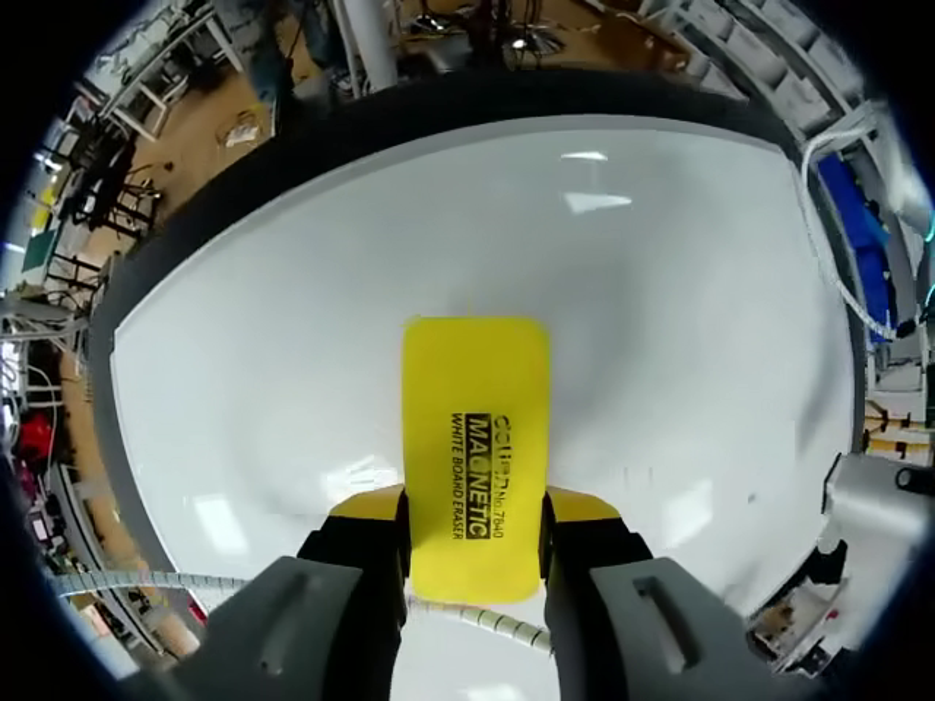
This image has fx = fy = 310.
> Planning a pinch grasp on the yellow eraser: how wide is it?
4.4 cm
